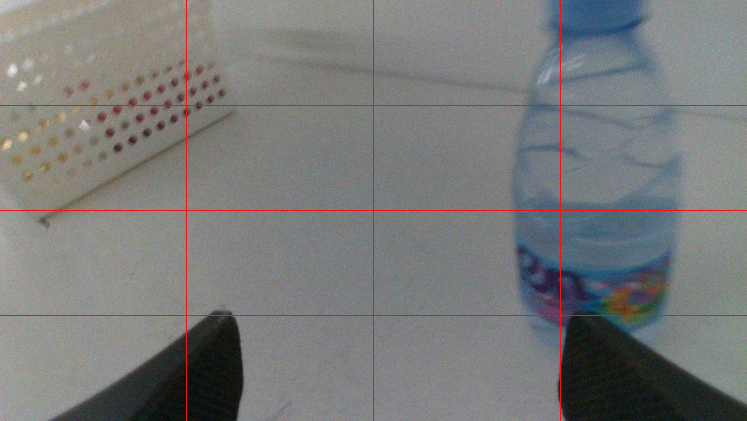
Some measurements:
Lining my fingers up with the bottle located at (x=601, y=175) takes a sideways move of 3.0 inches right.
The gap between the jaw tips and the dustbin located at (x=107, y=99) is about 17.1 inches.
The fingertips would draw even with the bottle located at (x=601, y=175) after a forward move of 3.4 inches.
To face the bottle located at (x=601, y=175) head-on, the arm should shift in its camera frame up.
